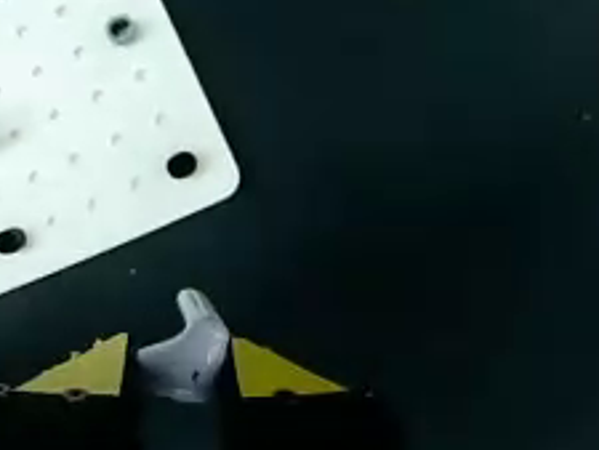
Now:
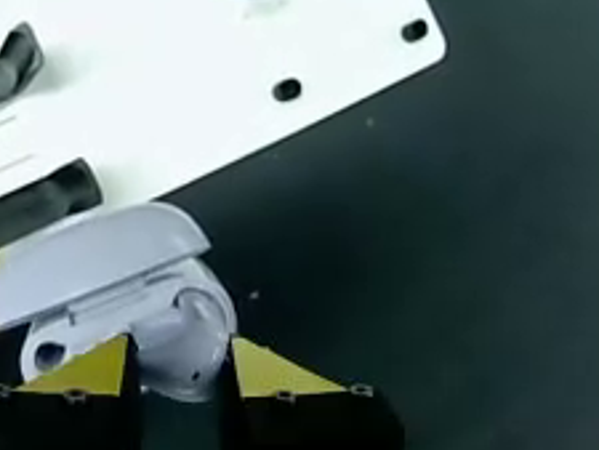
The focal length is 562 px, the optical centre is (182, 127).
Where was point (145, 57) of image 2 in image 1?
out of view
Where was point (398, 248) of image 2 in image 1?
[163, 411]
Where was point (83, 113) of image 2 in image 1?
out of view
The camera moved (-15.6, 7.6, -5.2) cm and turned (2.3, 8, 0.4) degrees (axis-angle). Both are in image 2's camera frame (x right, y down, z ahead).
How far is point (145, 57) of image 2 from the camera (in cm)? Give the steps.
In image 1: out of view, so can't triangulate
Depth: about 26.4 cm
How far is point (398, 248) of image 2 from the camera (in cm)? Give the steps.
In image 1: (163, 411)
Lens distortion: too large to triangulate
Depth: about 28.0 cm
